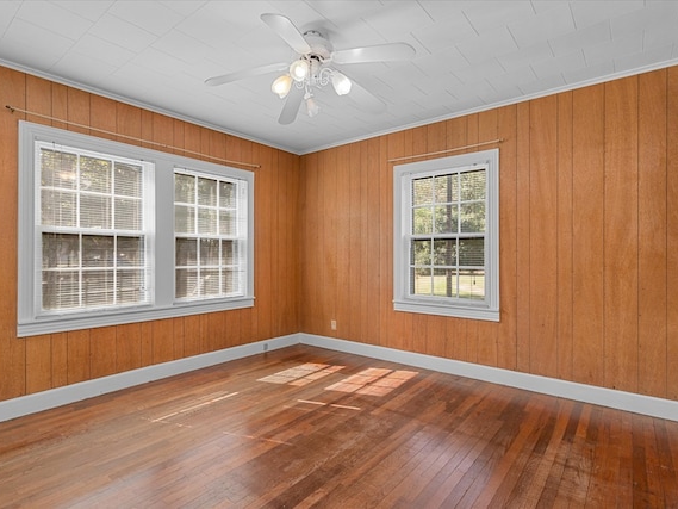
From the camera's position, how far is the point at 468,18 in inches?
95.5

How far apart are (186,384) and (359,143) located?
3526 mm

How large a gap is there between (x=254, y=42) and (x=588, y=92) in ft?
9.54

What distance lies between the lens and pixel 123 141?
3599 mm

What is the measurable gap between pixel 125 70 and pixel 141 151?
0.88 m

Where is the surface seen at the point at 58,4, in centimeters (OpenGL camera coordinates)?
(-170, 152, -221)

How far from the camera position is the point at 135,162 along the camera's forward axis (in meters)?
3.72

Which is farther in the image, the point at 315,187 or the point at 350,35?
the point at 315,187

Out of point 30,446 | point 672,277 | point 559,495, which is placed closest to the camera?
point 559,495

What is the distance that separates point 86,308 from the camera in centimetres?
337

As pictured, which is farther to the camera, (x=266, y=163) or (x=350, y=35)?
(x=266, y=163)

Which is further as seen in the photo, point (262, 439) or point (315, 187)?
point (315, 187)

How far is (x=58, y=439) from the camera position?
257 centimetres

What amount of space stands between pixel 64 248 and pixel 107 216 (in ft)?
1.56

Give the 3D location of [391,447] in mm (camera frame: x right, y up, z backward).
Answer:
(356, -1321, -2557)

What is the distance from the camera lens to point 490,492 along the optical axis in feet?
6.87

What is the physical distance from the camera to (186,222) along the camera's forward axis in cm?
419

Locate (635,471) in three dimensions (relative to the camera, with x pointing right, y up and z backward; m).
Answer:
(1.81, -1.33, -2.33)

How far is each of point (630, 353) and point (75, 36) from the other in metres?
4.92

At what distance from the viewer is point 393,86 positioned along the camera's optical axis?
133 inches

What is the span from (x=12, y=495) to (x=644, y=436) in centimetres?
405

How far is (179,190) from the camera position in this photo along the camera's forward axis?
4.11 m

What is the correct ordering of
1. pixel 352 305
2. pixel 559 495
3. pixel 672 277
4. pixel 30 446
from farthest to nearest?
1. pixel 352 305
2. pixel 672 277
3. pixel 30 446
4. pixel 559 495
